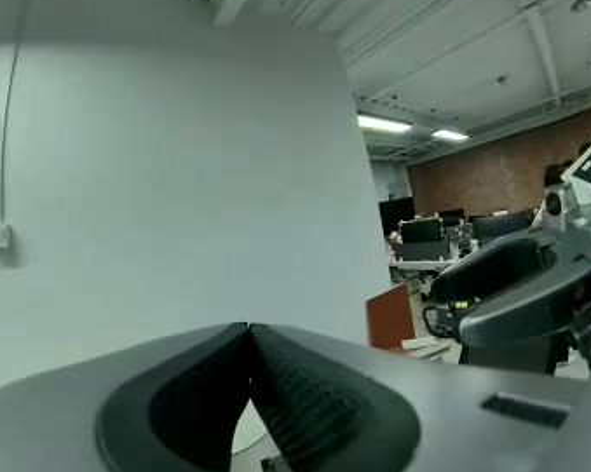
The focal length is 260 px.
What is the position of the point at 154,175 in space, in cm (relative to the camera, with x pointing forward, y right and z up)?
(92.8, -55.9, 23.5)

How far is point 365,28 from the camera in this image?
1.69m

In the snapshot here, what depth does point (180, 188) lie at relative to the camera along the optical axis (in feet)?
3.26

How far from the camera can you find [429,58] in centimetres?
222.1

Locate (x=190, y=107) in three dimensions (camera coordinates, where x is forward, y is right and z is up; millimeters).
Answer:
(1023, -460, 576)

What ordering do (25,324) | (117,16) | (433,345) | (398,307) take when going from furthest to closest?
(398,307) > (433,345) > (117,16) > (25,324)

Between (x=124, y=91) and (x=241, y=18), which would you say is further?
(x=241, y=18)

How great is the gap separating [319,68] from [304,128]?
52.7 centimetres

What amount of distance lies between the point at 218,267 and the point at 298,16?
171.2 cm

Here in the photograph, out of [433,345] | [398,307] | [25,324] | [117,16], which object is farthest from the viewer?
[398,307]

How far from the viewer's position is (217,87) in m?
1.10

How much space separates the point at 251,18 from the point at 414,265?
3604mm

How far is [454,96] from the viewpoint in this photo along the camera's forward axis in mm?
3275

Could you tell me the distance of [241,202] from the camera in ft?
3.81

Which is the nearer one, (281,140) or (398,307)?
(281,140)

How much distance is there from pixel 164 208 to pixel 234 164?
380 millimetres

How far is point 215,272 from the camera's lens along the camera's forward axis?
3.524 feet

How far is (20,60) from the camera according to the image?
555 mm

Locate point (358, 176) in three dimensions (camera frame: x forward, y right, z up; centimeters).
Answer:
(166.7, 40.9, 37.3)

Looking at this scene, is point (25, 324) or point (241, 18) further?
point (241, 18)

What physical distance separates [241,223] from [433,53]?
256.8 centimetres

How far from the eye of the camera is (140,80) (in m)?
0.88

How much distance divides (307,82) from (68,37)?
1.32 meters
